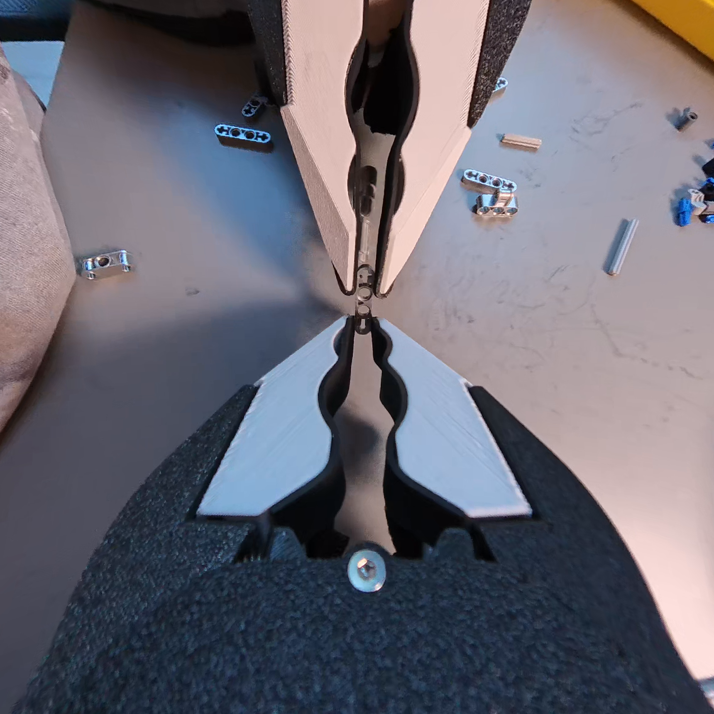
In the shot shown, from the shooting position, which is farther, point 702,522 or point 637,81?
point 637,81

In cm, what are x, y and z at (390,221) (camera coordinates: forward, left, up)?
(12.1, -1.2, 4.9)

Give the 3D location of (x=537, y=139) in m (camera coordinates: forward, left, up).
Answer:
(0.199, -0.110, 0.132)

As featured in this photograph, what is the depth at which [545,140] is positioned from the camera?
0.205 m

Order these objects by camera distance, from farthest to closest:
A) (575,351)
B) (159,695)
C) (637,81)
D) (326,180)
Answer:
1. (637,81)
2. (575,351)
3. (326,180)
4. (159,695)

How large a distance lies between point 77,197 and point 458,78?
195 millimetres

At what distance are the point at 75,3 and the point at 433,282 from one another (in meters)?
0.287

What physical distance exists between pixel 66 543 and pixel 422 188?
197 millimetres

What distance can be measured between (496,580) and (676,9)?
0.374 m

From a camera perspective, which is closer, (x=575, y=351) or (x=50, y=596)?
(x=50, y=596)

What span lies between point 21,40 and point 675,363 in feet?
1.652

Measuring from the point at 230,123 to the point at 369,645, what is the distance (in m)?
0.245

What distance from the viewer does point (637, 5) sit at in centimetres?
23.9

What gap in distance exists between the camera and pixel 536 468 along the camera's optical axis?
0.071 meters

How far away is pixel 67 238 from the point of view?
0.172 m

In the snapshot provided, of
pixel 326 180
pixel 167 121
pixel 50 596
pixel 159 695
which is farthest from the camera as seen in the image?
pixel 167 121

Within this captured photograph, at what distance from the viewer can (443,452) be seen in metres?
0.076

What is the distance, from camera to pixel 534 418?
16.1 centimetres

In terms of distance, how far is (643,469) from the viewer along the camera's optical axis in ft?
0.511

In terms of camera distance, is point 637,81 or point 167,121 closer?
point 167,121

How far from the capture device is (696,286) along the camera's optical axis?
0.597ft

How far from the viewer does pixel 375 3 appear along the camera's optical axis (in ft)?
0.395

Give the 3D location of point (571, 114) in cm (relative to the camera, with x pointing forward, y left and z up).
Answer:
(21.0, -13.9, 15.6)
